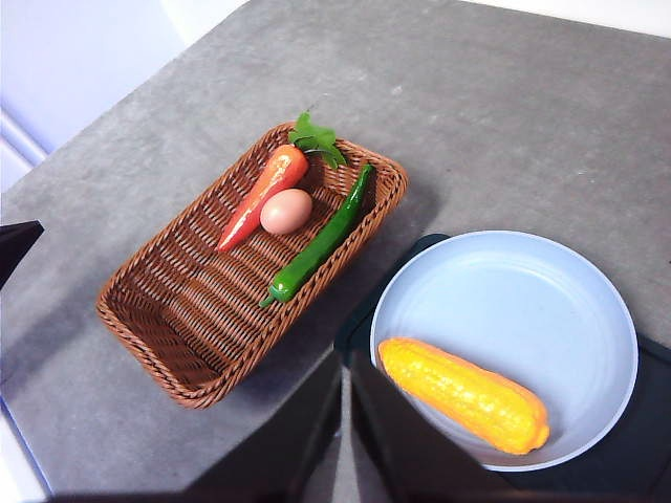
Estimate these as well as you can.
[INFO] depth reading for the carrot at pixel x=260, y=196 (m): 0.51
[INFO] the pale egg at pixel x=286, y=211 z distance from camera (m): 0.49
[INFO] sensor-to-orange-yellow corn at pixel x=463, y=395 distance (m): 0.34
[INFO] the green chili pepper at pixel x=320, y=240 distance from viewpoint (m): 0.47
